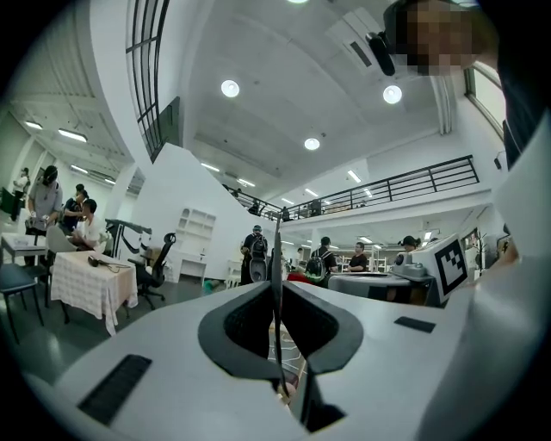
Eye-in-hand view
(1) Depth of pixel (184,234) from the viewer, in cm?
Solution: 353.2 cm
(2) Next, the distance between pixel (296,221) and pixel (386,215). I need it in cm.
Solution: 435.4 cm
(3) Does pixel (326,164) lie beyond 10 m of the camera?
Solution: nope
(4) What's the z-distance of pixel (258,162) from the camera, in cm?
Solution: 824.5 cm
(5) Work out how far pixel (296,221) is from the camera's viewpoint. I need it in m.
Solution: 6.987 m
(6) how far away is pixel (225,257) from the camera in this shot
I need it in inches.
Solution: 171.7 in
